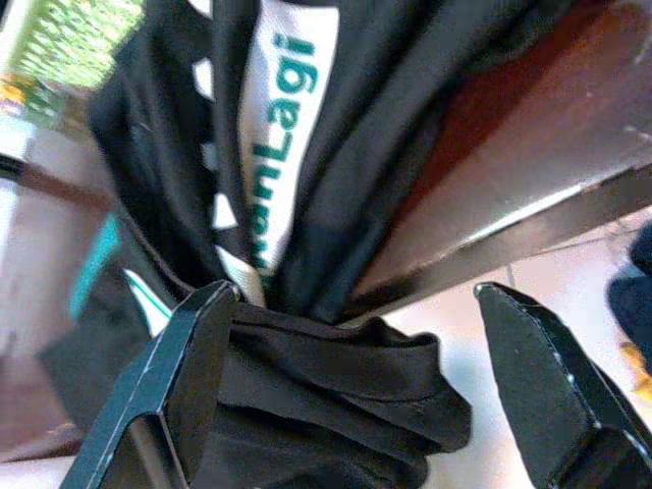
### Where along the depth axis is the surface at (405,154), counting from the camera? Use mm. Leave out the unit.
141

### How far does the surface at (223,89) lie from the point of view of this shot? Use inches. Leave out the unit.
5.4

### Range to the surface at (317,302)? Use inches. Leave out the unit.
6.3

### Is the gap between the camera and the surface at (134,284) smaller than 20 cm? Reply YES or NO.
YES

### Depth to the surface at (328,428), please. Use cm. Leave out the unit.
14.8

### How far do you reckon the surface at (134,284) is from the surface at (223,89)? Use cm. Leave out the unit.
8.3

